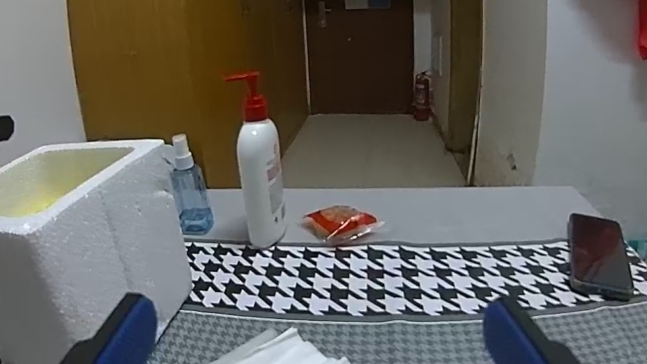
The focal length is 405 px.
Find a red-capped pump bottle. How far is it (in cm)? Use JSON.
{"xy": [261, 182], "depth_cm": 44.0}
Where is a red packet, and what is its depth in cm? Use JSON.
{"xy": [342, 224], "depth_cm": 46.2}
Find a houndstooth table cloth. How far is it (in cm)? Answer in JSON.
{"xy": [384, 281], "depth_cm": 39.9}
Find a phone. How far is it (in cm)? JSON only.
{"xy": [599, 257], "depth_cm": 37.0}
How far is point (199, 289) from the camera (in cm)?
39.9
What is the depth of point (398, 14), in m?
3.568
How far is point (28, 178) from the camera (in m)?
0.336
